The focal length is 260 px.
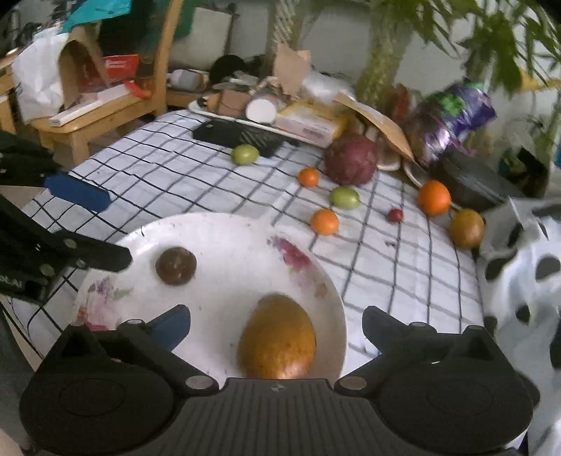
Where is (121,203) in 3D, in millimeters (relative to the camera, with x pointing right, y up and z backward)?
(-185, 48, -271)

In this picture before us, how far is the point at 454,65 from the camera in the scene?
630 mm

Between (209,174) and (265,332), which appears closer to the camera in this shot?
(265,332)

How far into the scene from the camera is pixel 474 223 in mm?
283

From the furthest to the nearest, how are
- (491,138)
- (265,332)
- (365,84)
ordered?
(491,138), (365,84), (265,332)

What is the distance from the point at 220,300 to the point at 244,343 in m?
0.055

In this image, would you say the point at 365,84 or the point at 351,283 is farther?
the point at 365,84

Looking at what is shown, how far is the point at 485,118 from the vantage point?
330 millimetres

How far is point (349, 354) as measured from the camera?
0.630 feet

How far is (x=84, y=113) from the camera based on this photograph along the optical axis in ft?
1.715

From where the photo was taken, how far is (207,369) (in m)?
0.166

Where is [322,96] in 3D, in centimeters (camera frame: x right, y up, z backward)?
(9.1, 29.7, -46.4)

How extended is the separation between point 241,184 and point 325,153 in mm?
122

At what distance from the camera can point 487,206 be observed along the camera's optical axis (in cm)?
31.0

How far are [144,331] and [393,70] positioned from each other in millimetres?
575

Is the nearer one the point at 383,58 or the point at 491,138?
the point at 383,58

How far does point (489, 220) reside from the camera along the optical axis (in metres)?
0.299

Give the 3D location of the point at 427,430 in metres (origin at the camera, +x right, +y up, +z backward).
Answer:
(0.030, -0.036, -0.036)

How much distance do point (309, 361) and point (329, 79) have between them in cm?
56.7

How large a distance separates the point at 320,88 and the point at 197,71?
0.634m

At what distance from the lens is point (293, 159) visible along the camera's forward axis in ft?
1.267

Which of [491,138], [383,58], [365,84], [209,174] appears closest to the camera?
[209,174]

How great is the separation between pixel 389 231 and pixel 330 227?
0.289ft
